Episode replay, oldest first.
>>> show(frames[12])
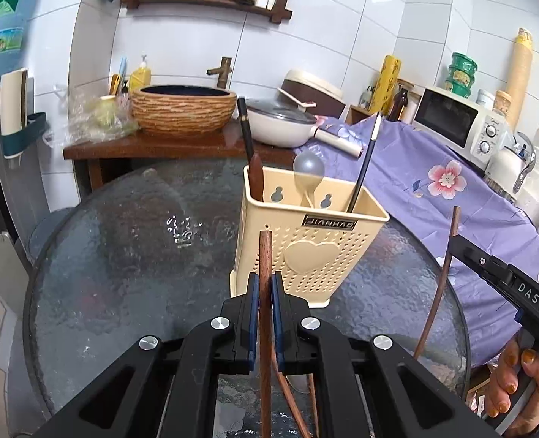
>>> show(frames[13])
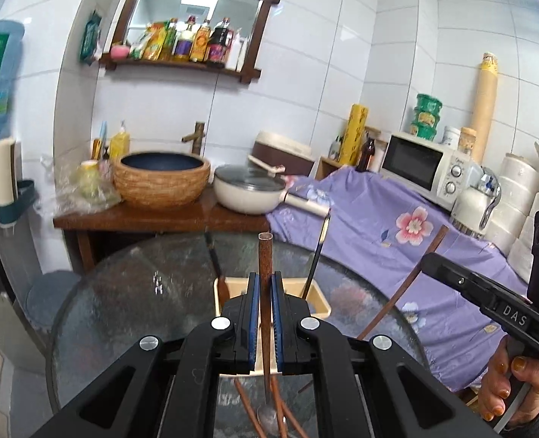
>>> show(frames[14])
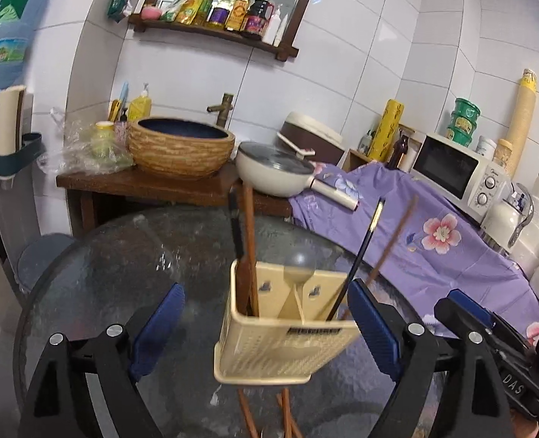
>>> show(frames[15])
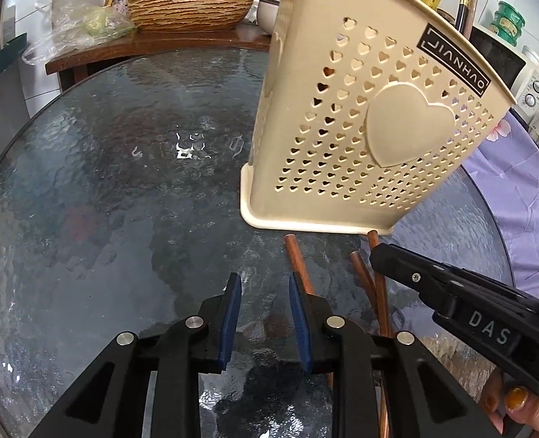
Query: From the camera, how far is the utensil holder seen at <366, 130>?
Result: Around 9.5 cm
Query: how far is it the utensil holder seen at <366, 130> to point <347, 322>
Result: Around 8.2 cm
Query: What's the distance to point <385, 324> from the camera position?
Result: Around 13.1 cm
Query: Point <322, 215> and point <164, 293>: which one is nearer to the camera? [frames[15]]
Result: Point <164, 293>
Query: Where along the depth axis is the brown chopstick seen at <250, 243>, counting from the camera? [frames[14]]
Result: Around 20.5 cm
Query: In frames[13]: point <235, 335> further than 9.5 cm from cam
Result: No
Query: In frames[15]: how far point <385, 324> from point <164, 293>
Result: Around 14.2 cm
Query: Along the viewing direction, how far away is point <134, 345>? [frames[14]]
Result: Around 6.4 cm
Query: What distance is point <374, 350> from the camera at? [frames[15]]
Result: Around 6.3 cm
